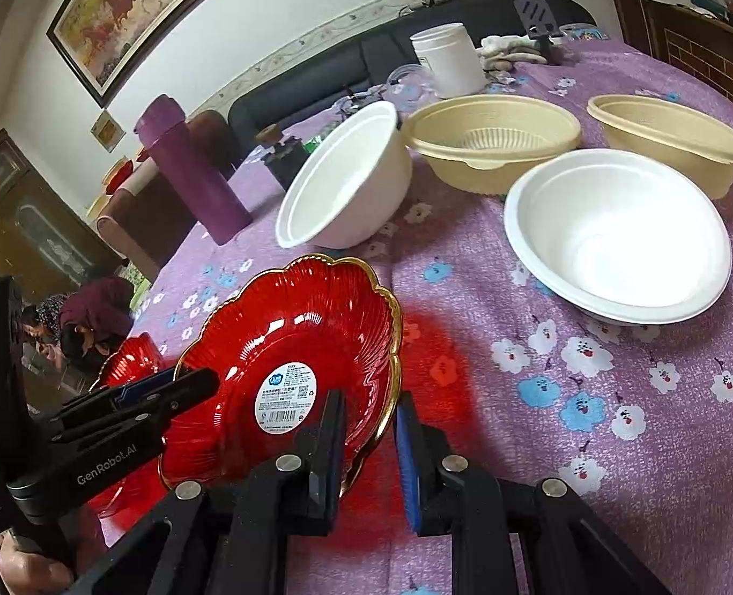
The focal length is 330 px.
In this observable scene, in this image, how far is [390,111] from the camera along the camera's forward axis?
22.6cm

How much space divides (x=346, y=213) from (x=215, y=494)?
0.18 m

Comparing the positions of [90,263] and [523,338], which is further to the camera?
[90,263]

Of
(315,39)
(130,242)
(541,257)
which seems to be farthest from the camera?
(315,39)

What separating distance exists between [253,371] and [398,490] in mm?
117

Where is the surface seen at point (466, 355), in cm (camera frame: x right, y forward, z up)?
(5.5, 17.4, -3.1)

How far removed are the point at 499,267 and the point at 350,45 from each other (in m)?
1.52

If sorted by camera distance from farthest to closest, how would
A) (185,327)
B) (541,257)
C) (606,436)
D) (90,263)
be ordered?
1. (90,263)
2. (185,327)
3. (541,257)
4. (606,436)

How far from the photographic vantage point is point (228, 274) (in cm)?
36.7

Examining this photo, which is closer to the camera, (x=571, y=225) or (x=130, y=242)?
(x=571, y=225)

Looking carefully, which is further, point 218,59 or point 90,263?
point 90,263

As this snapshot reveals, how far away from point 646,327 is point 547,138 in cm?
18.4

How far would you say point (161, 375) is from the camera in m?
0.19

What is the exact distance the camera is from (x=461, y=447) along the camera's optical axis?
0.14 metres

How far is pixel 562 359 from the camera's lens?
146mm

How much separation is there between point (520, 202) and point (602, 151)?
3.10 inches

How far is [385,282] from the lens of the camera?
0.24 metres

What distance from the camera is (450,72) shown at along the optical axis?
14.71 inches

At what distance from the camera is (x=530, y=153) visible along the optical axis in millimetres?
173

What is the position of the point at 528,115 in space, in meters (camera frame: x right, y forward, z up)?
(0.150, 0.244, 0.170)

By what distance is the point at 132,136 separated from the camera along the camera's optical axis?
1756 mm

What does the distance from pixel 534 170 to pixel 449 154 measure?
5.6cm

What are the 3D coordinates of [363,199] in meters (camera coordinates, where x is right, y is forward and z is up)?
(-0.002, 0.214, 0.065)
